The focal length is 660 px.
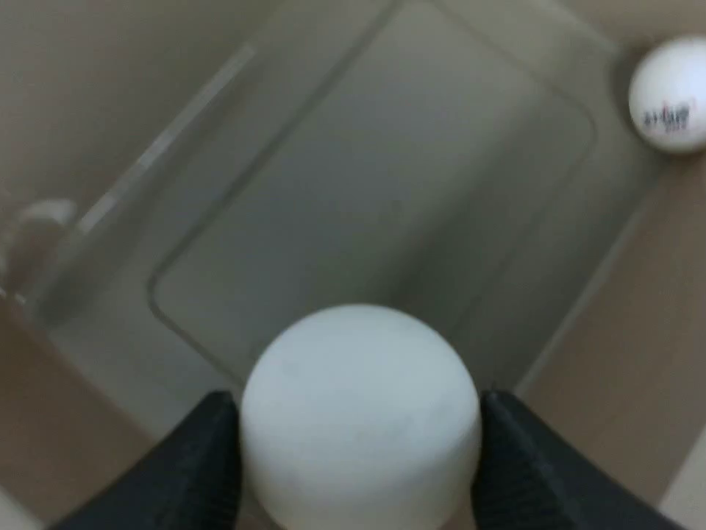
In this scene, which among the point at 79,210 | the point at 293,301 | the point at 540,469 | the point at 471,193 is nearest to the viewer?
the point at 540,469

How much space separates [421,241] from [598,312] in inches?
3.00

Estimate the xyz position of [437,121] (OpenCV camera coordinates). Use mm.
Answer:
(36, -62, 289)

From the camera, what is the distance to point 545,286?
0.901ft

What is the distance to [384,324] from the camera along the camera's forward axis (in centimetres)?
10.7

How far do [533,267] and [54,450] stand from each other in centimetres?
19.0

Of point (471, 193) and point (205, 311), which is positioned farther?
point (471, 193)

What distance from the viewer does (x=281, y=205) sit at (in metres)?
0.271

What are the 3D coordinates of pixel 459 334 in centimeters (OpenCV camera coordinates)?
(4.2, 2.8, 26.5)

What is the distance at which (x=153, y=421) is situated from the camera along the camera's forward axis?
24.3 centimetres

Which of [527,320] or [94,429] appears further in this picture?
[527,320]

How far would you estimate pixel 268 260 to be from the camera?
0.264 m

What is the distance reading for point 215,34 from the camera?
240 millimetres

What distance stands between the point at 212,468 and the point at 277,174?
0.625ft

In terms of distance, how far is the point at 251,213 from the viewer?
26.9 cm

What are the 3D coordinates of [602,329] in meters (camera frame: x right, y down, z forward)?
(0.096, 0.025, 0.257)

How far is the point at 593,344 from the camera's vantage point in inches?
9.98

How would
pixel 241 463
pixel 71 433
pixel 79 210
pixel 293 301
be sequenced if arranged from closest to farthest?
1. pixel 241 463
2. pixel 71 433
3. pixel 79 210
4. pixel 293 301

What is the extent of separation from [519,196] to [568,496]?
21.6 cm

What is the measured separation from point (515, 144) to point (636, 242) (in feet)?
0.213

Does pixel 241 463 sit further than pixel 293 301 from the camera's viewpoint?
No

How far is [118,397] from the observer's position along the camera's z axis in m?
0.244

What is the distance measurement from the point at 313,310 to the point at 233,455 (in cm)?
15.3
